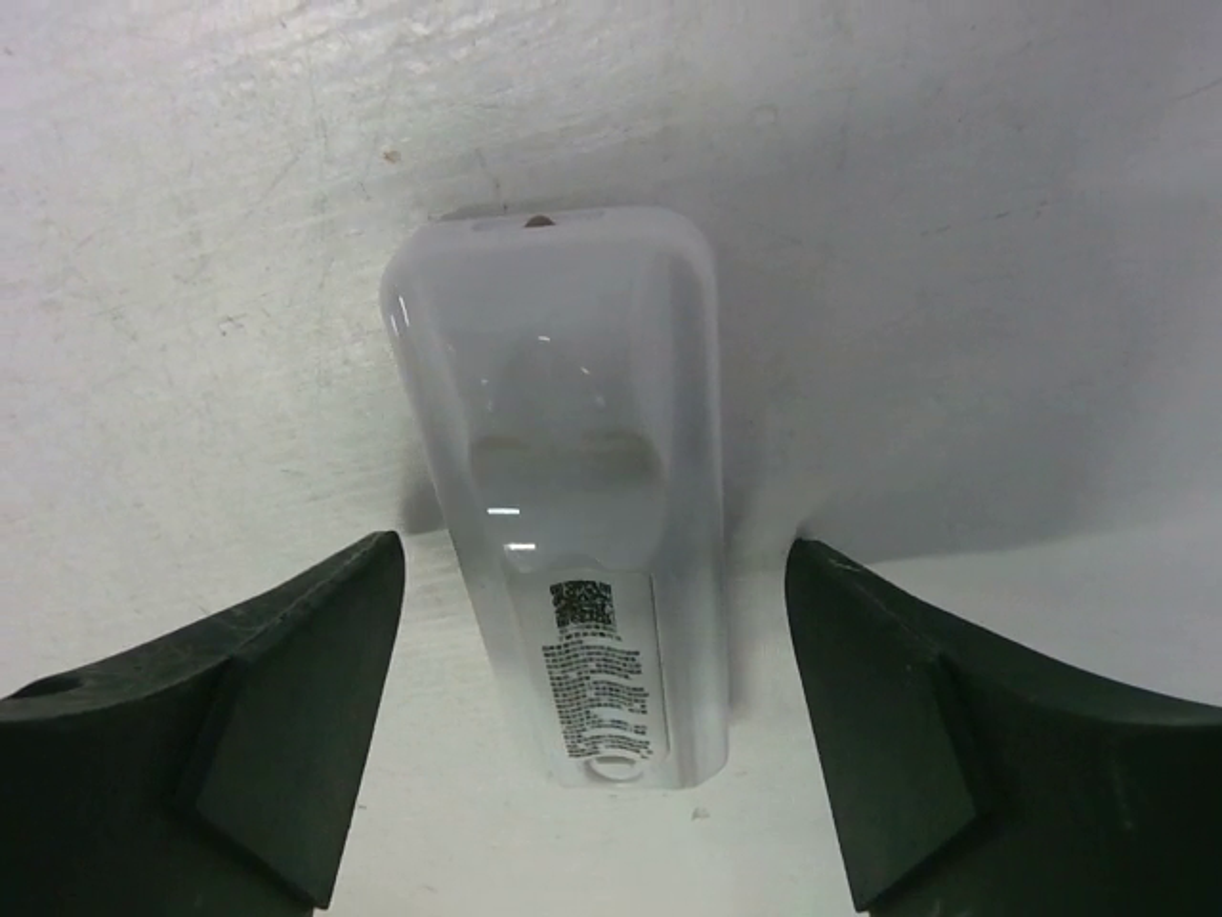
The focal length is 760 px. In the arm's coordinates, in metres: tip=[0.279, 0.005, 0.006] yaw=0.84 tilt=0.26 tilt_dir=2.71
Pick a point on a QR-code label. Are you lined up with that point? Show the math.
QR-code label: at (579, 600)
Spot straight below the gripper: (592, 550)
Offset right in the picture ≈ 0.000 m
Offset up in the picture ≈ 0.006 m (measured in the arm's xy plane; from this camera angle, the point appears below the landing spot)
Picture right, in the arm's axes = (cos(yaw), sin(yaw)) = (cos(0.84), sin(0.84)) = (0.667, 0.745)
Picture up, in the arm's axes = (-sin(yaw), cos(yaw)) = (-0.745, 0.667)
Move = offset right · picture right + offset up · picture up = 0.000 · (0.667, 0.745) + 0.006 · (-0.745, 0.667) = (-0.004, 0.004) m
Target = tip + move = (0.279, 0.005) + (-0.004, 0.004) = (0.275, 0.009) m
Length of the move = √((-0.004)² + 0.004²) = 0.006 m
Lined up (within 0.02 m)? 0.006 < 0.02, so yes
